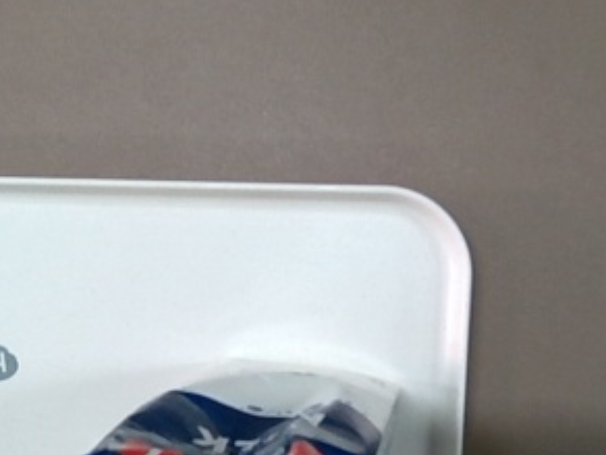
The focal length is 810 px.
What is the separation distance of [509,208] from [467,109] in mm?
43

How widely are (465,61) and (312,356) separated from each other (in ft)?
0.433

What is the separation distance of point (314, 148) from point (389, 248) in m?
0.051

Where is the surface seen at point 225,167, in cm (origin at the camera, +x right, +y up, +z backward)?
(-3.2, 2.4, -33.4)

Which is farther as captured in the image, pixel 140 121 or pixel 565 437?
pixel 140 121

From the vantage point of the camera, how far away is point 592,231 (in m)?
0.319

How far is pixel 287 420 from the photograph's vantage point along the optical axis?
0.198 meters

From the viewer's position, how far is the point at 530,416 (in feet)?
1.039

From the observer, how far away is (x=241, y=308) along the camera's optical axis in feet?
1.074

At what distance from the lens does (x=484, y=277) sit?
1.057 feet

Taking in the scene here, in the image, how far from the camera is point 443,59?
0.329 metres

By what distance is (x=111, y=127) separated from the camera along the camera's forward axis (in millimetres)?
340

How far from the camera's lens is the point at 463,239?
315 mm

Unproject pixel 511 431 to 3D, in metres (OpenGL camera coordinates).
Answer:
(0.084, -0.082, -0.317)

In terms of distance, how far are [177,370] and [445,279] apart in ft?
0.378

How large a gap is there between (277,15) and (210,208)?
0.271ft

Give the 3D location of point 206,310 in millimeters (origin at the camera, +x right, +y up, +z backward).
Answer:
(-40, -35, -329)

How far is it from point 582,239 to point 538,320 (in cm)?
3.6

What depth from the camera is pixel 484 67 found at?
0.327 m
